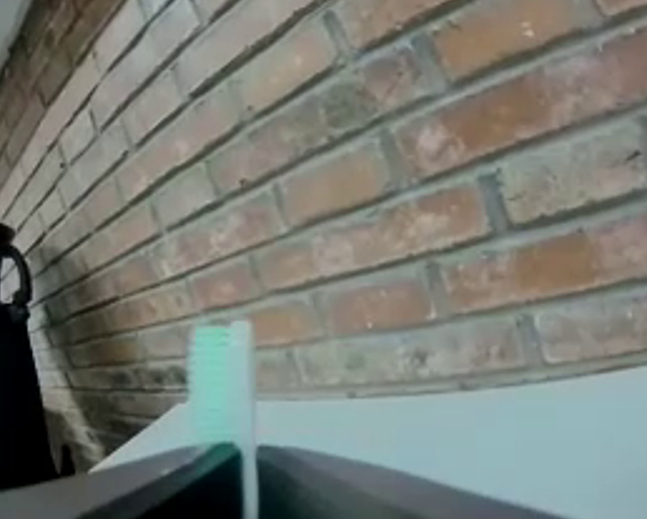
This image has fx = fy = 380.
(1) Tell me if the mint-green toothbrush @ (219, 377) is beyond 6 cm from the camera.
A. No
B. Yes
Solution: B
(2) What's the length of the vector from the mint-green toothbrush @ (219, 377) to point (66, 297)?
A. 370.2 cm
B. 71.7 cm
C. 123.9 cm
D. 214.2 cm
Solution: B
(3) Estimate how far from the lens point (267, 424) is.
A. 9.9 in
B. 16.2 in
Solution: B
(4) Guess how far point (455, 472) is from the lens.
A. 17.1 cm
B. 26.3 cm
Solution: B
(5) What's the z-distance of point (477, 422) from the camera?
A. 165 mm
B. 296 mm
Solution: B
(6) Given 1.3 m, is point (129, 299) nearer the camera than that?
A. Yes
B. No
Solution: A
